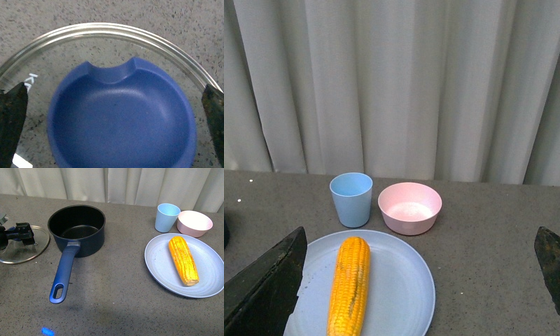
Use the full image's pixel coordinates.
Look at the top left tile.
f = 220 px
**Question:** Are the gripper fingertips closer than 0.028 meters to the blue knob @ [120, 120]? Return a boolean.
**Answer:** true

